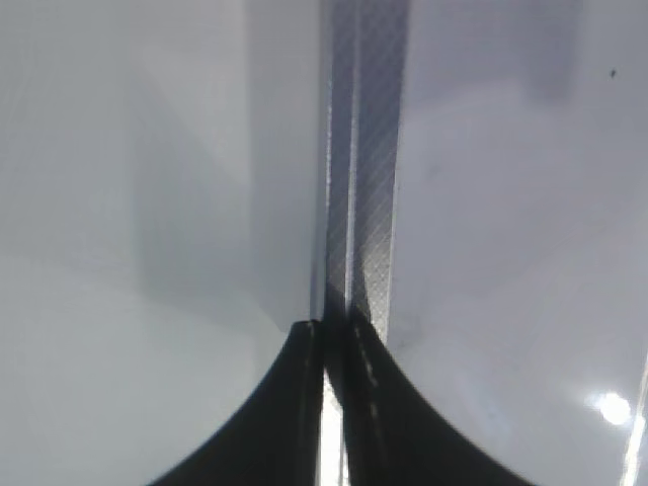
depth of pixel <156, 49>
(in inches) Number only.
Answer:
4.4
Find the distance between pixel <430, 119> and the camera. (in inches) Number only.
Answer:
4.7
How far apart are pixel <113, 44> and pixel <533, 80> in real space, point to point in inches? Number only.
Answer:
3.9
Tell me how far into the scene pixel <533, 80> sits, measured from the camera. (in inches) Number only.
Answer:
4.9
